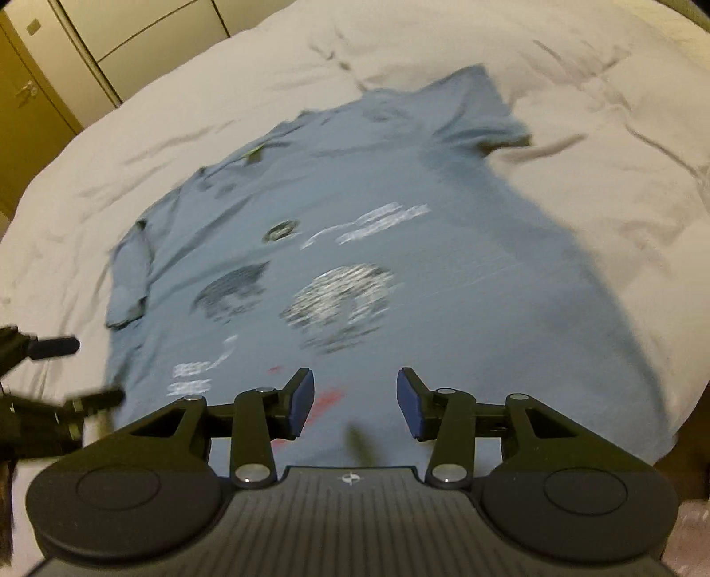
How much greater is the camera distance to point (369, 41) than to point (563, 223) in inches? 8
How far away does point (150, 181) sit from the point where this was shot in inches? 19
Not the pixel distance, the real one: how far is point (396, 53) from point (150, 181) in inches? 19
point (356, 73) vs point (435, 166), which is further away point (356, 73)
Is point (609, 179) less than 20 in away from where the picture was taken? Yes or no? Yes
the depth at point (396, 53) in inches? 17
